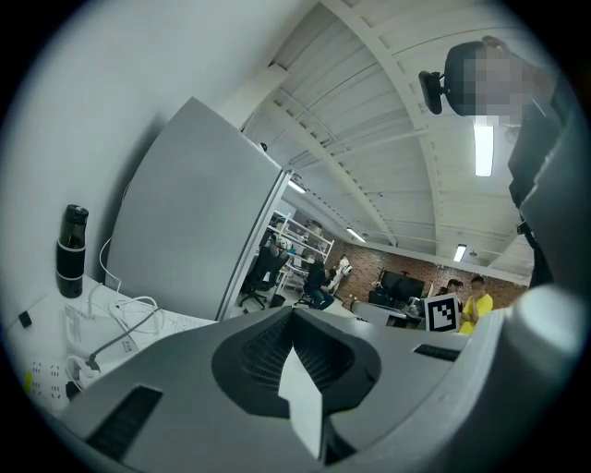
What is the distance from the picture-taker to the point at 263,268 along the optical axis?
2.130m

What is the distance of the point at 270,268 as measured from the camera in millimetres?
2161

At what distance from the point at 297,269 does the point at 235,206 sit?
127.45 inches

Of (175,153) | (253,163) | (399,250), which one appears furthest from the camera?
(399,250)

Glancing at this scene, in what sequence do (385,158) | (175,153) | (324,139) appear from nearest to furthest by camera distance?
(175,153) < (385,158) < (324,139)

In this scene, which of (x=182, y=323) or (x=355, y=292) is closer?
(x=182, y=323)

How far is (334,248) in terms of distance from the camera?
536.5cm

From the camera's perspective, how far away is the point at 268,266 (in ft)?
7.016

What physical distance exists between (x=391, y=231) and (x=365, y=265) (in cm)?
144.4

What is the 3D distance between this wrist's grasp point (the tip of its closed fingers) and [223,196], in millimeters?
523

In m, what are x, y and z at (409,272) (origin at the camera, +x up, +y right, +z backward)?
(-1.133, 3.562, -3.558)

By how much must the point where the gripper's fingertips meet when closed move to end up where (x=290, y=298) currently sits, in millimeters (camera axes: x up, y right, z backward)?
(-1514, -125, -3167)

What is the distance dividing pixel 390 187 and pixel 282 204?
120.77 inches

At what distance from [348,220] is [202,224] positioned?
470.8cm

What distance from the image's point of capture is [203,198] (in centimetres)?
44.9

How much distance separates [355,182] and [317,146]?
1130mm

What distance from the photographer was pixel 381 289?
3.538 m

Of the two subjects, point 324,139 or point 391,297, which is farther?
point 391,297

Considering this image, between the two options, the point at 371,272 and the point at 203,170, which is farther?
the point at 371,272

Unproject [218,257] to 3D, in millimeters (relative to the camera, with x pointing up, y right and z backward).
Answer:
(-89, -317, -531)

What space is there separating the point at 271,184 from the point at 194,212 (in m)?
0.353

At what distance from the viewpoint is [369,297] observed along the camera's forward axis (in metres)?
2.971

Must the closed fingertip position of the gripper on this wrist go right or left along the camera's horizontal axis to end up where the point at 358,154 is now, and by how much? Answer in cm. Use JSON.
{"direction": "right", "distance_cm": 102.6}

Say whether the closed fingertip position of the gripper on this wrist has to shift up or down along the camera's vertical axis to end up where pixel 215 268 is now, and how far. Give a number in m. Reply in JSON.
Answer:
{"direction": "down", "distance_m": 0.084}

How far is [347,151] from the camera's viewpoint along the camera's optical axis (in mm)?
1882

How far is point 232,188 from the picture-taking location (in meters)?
0.512

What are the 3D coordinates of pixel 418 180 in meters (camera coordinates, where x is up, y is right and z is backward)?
(0.900, 2.012, -1.741)
